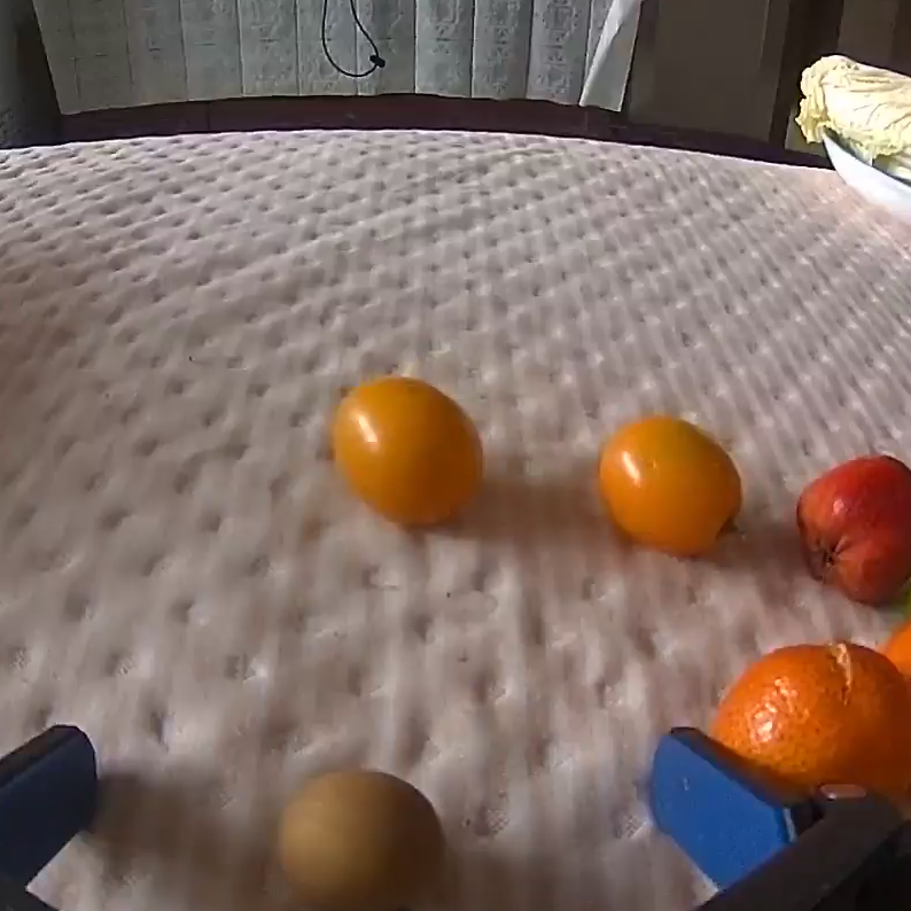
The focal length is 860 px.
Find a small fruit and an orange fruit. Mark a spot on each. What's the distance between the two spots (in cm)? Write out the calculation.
Small fruit: pixel (667, 477), depth ≈ 19.1 cm
Orange fruit: pixel (814, 716), depth ≈ 12.5 cm
Offset across the image ≈ 4.3 cm
Depth offset = 19.1 - 12.5 = 6.6 cm
Straight-line distance = sqrt(offset across the image^2 + depth offset^2) = sqrt(4.3^2 + 6.6^2) = 7.9 cm
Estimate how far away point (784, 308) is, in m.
0.304
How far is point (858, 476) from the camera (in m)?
0.180
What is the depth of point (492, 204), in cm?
37.2
